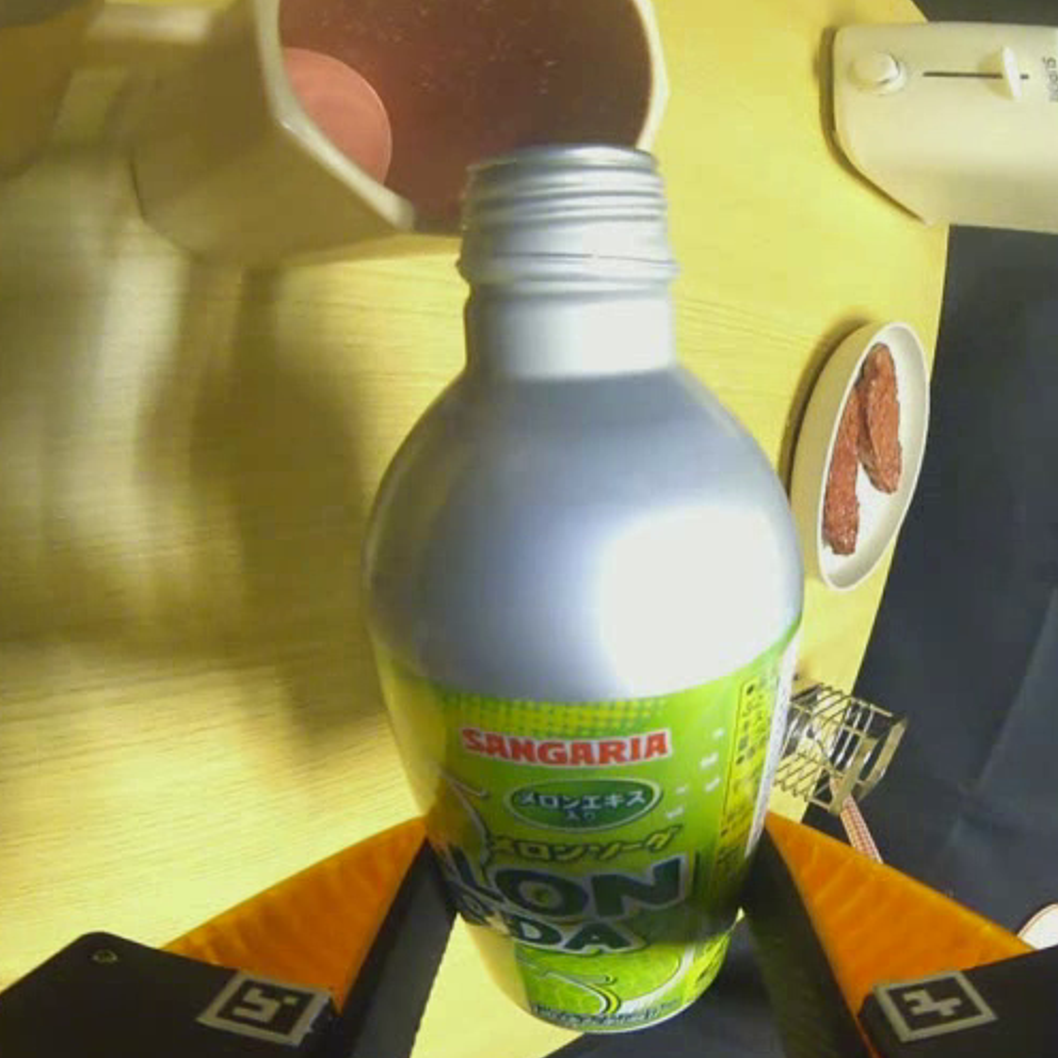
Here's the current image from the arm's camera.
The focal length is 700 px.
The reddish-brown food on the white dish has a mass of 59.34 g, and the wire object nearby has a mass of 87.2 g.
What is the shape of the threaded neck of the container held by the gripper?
Roughly cylindrical
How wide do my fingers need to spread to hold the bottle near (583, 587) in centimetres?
5.7 cm
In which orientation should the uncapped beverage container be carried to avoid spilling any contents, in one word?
Upright
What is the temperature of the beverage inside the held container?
The photo cannot show this.
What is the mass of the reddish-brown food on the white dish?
The mass of the food on the white dish is 59.34 g.
